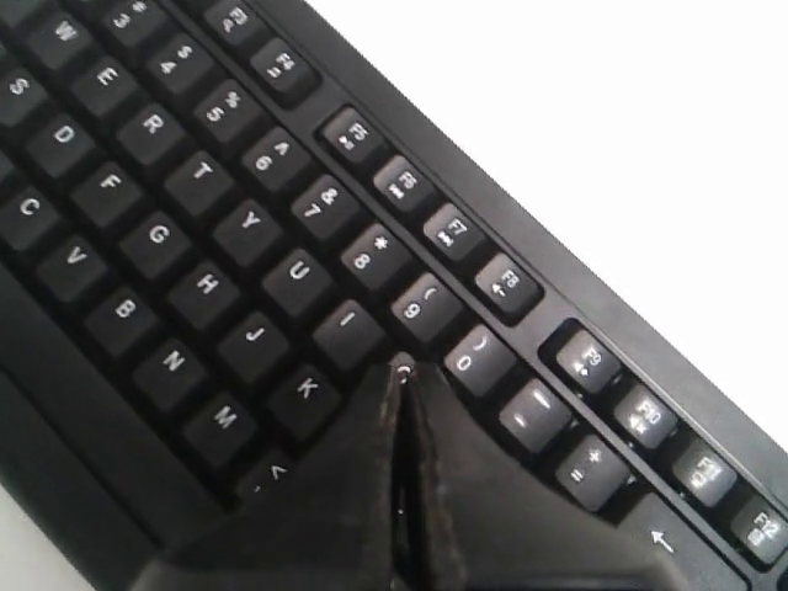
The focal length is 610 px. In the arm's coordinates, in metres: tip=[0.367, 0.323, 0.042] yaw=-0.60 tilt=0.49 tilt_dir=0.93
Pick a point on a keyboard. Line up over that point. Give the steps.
Keyboard: pixel (239, 227)
Going straight down, the gripper lands at: (393, 423)
Error right in the image: about -0.042 m
Error up in the image: about 0.049 m
Image right, in the arm's axes = (cos(yaw), sin(yaw)) = (cos(-0.60), sin(-0.60)) = (0.825, -0.565)
Image up, in the arm's axes = (-sin(yaw), cos(yaw)) = (0.565, 0.825)
Move = error right * image right + error up * image up = -0.042 * (0.825, -0.565) + 0.049 * (0.565, 0.825) = (-0.007, 0.064) m
Target = tip + move = (0.367, 0.323) + (-0.007, 0.064) = (0.360, 0.387) m
Length of the move = sqrt((-0.007)^2 + 0.064^2) = 0.064 m
Lined up before the move (within 0.02 m)? 0.064 >= 0.02, so no
